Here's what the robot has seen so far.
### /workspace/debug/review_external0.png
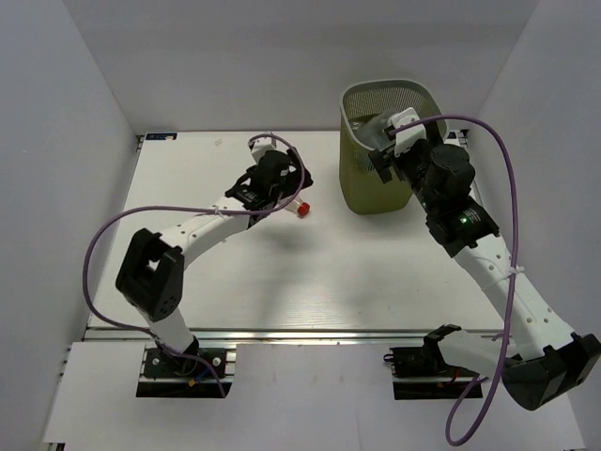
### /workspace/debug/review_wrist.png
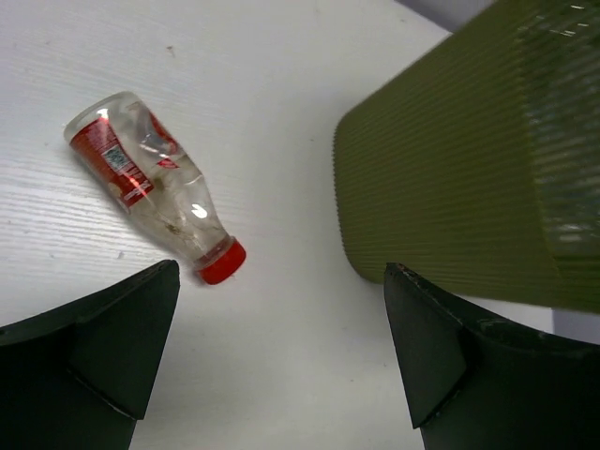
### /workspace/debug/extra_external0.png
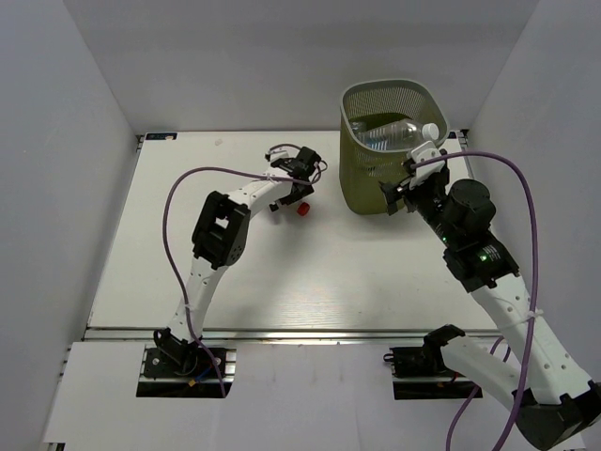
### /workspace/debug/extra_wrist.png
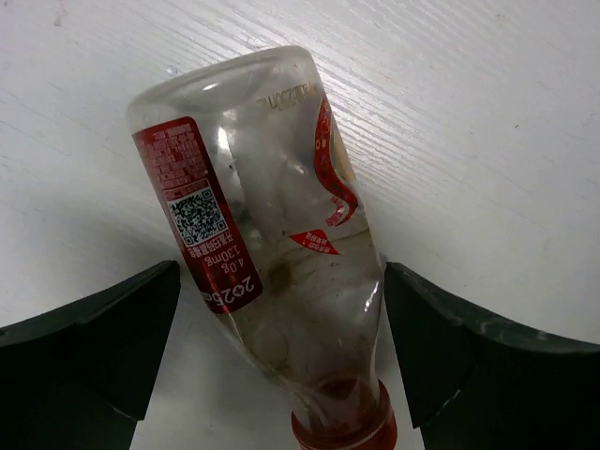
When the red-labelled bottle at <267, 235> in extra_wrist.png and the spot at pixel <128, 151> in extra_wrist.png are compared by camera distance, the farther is the spot at pixel <128, 151> in extra_wrist.png.
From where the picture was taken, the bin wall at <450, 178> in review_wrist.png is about 25.2 cm away.
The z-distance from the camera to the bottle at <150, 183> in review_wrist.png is 25.0 cm.
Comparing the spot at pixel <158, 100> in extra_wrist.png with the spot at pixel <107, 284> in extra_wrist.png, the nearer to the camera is the spot at pixel <158, 100> in extra_wrist.png.
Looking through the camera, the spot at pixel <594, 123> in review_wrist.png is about 17.5 cm away.
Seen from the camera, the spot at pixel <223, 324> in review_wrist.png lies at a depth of 30.8 cm.
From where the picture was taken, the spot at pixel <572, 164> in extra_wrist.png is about 14.7 cm away.
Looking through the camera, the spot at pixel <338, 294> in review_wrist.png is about 36.8 cm away.
